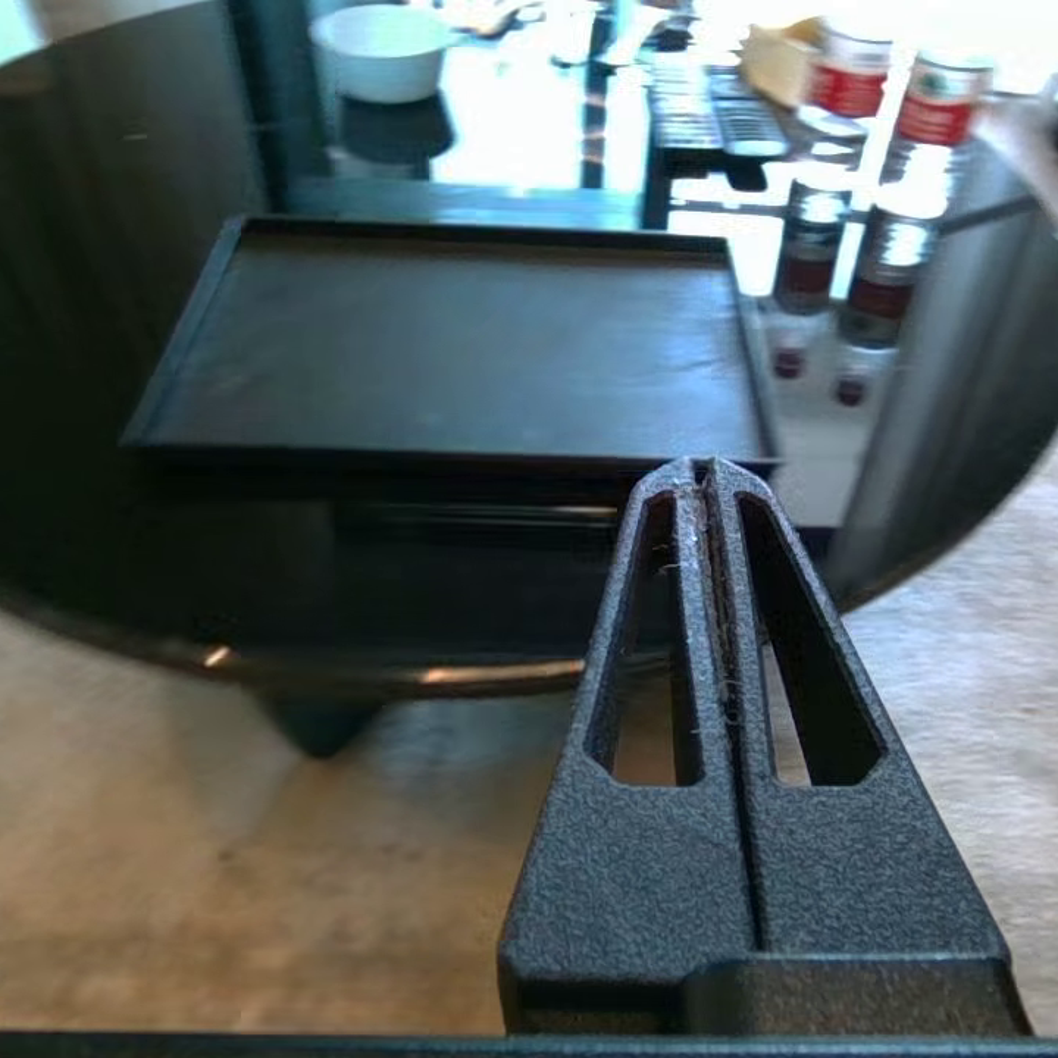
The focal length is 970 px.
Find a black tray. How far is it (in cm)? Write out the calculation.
Location: (412, 362)
Endpoints: (163, 353), (761, 371)
Size in the image = √((761 − 163)² + (371 − 353)²) = 598 px
Real size ≈ 36.7 cm
Depth = focal length × real size ÷ size in the image = 970 × 36.7 ÷ 598 = 59.5 cm
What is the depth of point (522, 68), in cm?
93.8
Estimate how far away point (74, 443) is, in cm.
53.5
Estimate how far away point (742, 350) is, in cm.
61.6
